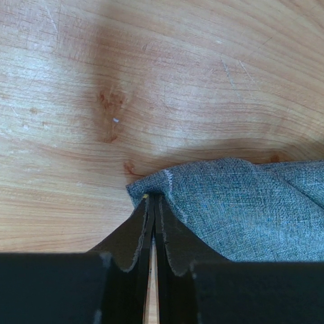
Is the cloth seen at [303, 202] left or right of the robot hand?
right

